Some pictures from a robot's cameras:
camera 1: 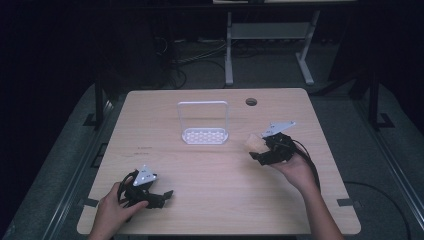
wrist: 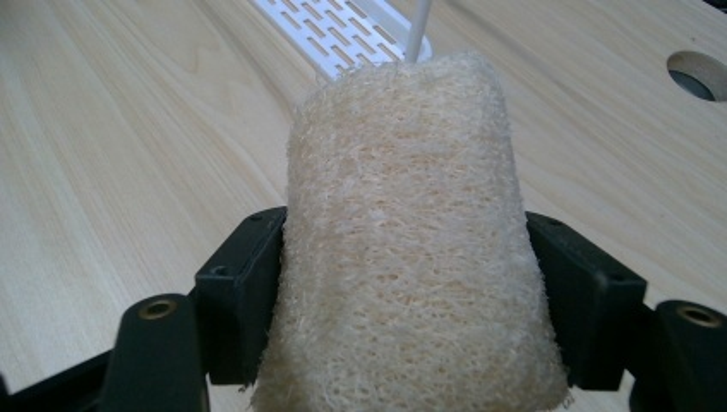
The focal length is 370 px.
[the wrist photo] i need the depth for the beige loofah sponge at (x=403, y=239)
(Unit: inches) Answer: Estimated at 3 inches.
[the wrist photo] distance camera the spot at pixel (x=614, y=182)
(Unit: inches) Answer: It's about 9 inches away.
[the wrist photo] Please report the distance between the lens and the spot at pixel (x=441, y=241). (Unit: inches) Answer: Roughly 3 inches from the viewpoint.
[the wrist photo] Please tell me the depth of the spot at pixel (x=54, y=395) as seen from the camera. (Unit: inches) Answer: Approximately 2 inches.
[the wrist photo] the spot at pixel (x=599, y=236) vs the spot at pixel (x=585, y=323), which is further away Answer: The spot at pixel (x=599, y=236).
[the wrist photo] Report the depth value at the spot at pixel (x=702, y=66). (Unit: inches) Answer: Approximately 11 inches.
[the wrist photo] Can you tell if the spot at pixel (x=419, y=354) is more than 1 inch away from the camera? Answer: yes
